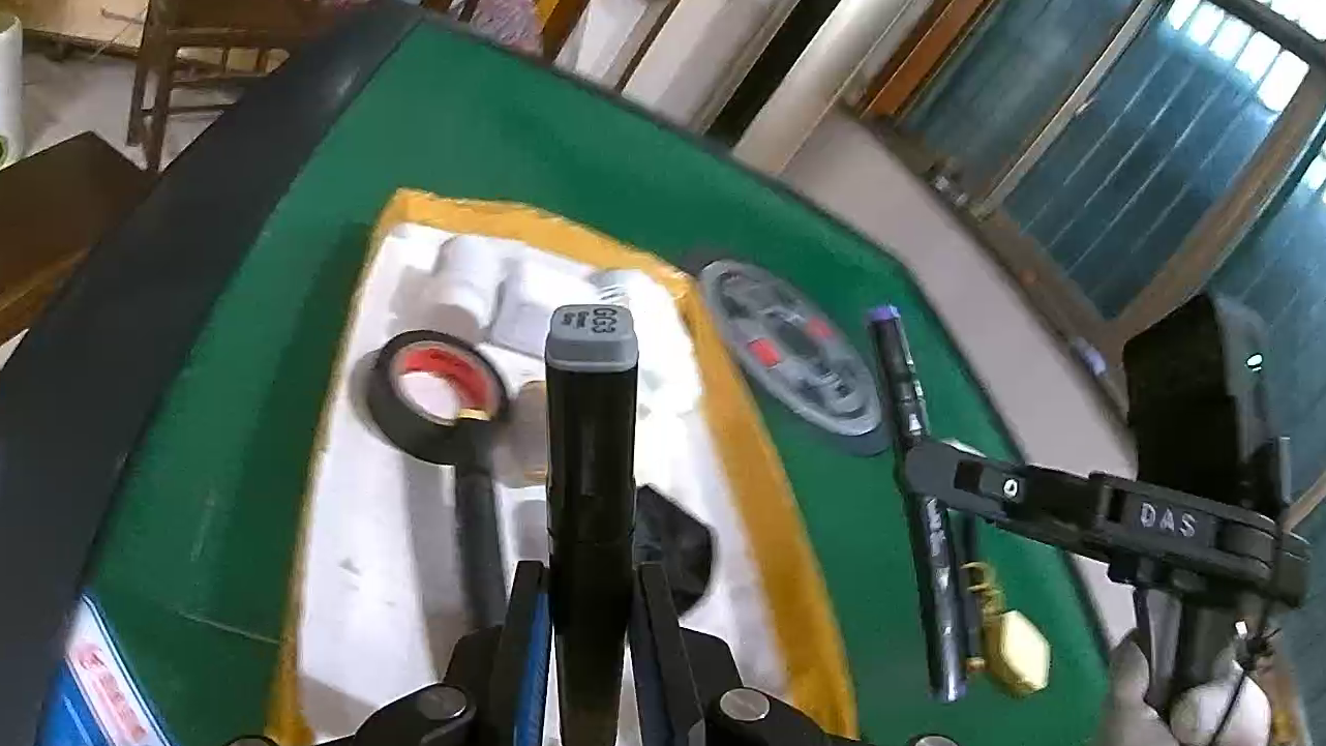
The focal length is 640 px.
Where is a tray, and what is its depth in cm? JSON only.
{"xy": [762, 467], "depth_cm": 28.4}
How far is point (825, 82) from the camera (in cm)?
184.8
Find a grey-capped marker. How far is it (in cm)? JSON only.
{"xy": [590, 486], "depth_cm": 9.3}
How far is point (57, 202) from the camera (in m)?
0.538
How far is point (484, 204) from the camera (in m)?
0.326
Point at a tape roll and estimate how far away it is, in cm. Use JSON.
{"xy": [441, 395], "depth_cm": 26.7}
